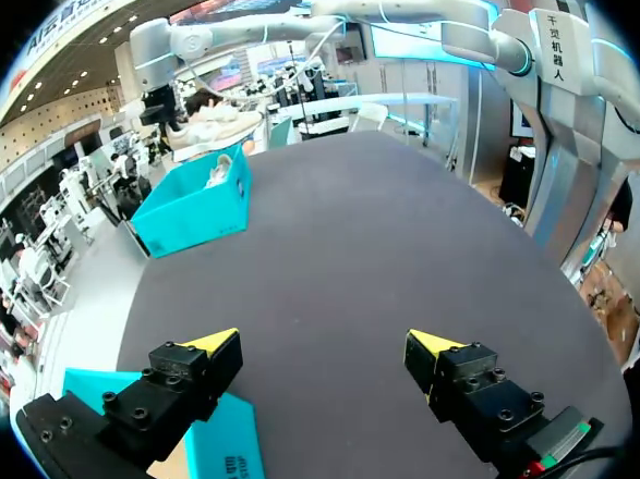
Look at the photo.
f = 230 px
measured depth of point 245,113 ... 515 mm
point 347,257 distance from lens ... 435 mm
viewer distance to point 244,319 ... 360 mm
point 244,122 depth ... 510 mm
